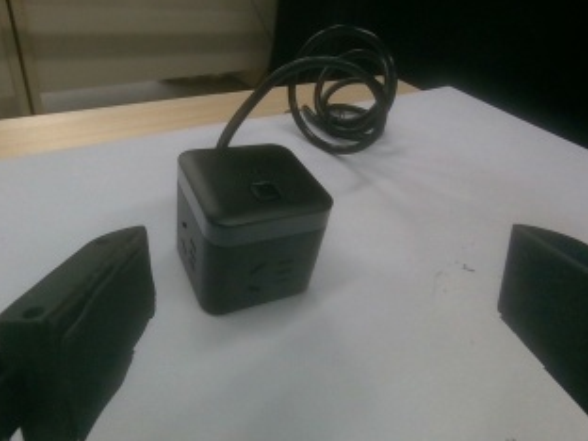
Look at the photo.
[INFO] straight-line distance the spot at pixel [36, 355] to the black cube-shaped power socket at [253, 223]: 11.1 centimeters
[INFO] the spot at pixel [473, 391] to the spot at pixel [319, 351] dist: 7.3 centimeters
[INFO] the spot at pixel [319, 351] z distance from camera: 18.9 centimeters
